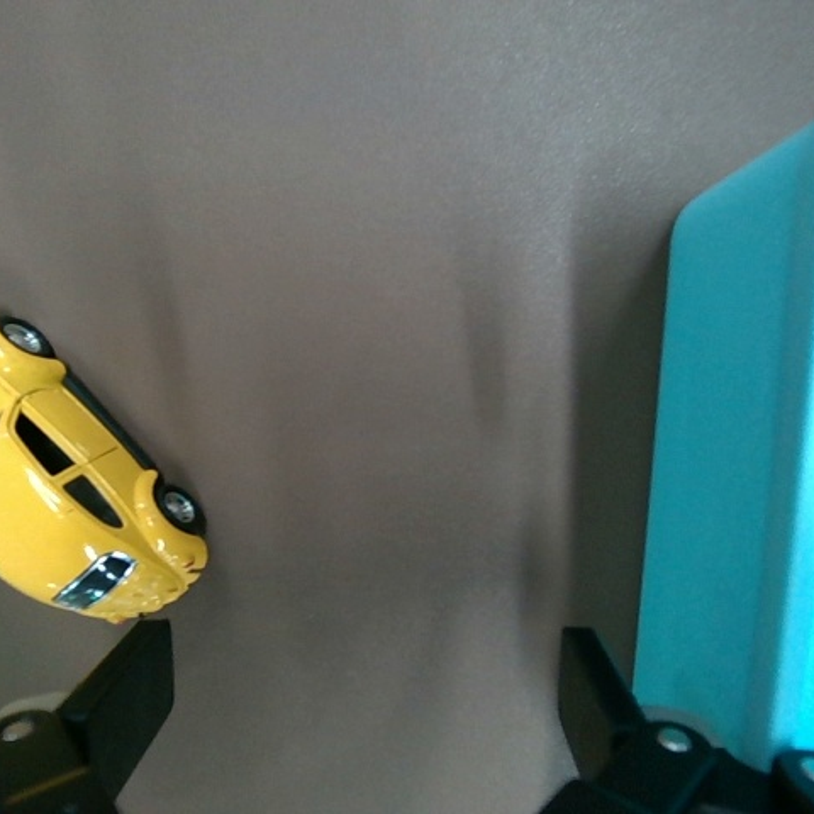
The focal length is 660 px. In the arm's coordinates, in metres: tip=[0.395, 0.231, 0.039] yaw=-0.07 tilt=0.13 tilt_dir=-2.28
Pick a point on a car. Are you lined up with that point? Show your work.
Car: pixel (38, 494)
Where the gripper would land: (385, 583)
Gap right in the image ≈ -0.090 m
Gap up in the image ≈ 0.040 m
Image right, in the arm's axes = (cos(yaw), sin(yaw)) = (cos(-0.07), sin(-0.07)) = (0.998, -0.070)
Image up, in the arm's axes = (-sin(yaw), cos(yaw)) = (0.070, 0.998)
Move = gap right * image right + gap up * image up = -0.090 * (0.998, -0.070) + 0.040 * (0.070, 0.998) = (-0.087, 0.046) m
New position = tip + move = (0.395, 0.231) + (-0.087, 0.046) = (0.308, 0.277) m
Length of the move = sqrt((-0.087)^2 + 0.046^2) = 0.098 m
Lined up (within 0.02 m)? 0.098 >= 0.02, so no
